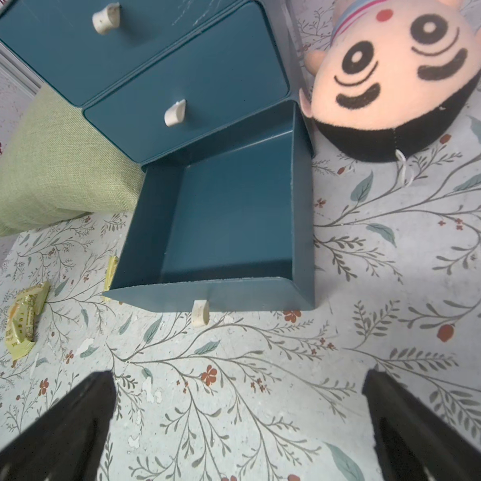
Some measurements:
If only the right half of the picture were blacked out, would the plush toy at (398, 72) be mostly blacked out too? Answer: yes
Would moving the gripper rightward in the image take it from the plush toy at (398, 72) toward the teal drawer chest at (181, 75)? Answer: no
